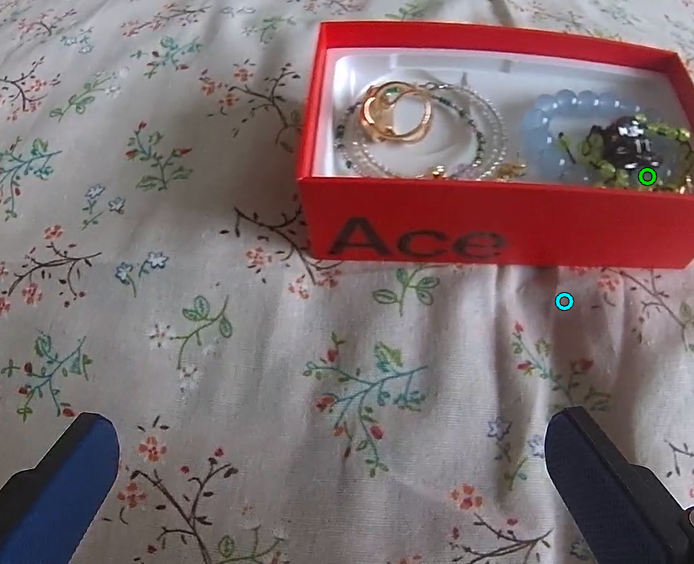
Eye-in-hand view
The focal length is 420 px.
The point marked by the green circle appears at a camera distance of 169 millimetres.
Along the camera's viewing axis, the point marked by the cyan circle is 202 millimetres out.
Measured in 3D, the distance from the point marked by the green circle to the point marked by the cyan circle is 64 millimetres.
